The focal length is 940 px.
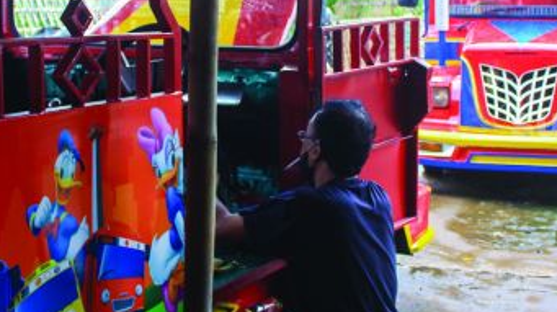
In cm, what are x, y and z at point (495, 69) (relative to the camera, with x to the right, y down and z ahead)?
(186, -74, 810)

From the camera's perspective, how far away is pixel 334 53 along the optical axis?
4.27 metres

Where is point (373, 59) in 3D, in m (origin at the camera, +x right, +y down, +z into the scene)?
(0.46, -0.47, 4.60)

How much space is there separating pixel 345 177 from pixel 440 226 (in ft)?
14.0

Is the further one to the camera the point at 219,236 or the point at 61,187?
the point at 219,236

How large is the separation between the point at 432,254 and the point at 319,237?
359 cm

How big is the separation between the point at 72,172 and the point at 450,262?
13.4 ft

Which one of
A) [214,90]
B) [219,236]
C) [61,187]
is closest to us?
[214,90]

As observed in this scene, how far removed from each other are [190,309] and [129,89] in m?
1.02

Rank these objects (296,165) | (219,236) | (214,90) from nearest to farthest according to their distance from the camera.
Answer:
(214,90) → (219,236) → (296,165)

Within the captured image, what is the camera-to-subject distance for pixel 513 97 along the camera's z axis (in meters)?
8.07

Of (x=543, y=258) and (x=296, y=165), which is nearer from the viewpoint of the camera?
(x=296, y=165)

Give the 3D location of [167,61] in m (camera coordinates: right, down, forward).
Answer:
(-0.38, -0.32, 3.19)

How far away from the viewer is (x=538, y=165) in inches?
312

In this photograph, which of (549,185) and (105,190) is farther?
(549,185)

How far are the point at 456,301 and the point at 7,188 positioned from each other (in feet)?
11.7

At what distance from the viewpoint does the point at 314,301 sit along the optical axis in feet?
10.5

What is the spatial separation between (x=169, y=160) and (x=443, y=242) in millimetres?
4074

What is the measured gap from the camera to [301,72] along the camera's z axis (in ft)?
13.2

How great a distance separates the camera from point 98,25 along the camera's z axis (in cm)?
611

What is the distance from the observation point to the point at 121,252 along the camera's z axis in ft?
9.83

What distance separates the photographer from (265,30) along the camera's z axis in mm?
4989

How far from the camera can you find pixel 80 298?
2854 mm
